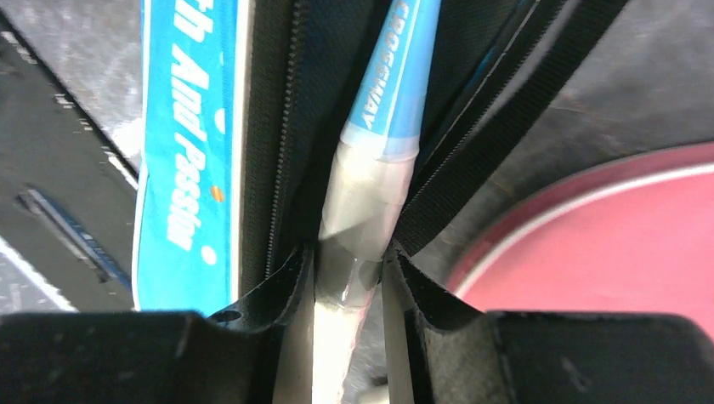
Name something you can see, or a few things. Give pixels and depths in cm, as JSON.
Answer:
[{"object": "blue-shafted racket", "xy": [385, 117], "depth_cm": 11.3}, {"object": "open bag", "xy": [188, 126], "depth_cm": 15.7}]

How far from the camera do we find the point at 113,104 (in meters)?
0.192

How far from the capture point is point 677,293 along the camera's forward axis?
0.144 m

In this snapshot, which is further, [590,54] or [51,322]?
[590,54]

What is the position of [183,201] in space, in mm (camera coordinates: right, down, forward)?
(-85, 0, 178)

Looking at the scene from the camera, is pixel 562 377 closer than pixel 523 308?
Yes

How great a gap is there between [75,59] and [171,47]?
0.274 ft

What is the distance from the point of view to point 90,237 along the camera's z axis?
9.07 inches

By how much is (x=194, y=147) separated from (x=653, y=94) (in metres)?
0.197

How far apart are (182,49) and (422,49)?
0.308ft

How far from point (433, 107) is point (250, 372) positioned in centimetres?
13.3

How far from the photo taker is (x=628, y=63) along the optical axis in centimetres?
15.0

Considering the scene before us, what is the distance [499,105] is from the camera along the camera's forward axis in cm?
16.2

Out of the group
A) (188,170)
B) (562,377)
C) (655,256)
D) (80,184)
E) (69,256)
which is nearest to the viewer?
(562,377)

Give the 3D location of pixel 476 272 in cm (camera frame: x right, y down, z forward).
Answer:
(5.0, 3.0, 15.4)

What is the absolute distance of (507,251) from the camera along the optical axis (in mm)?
149

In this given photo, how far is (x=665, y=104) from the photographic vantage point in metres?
0.154

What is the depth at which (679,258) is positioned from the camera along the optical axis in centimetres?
14.0
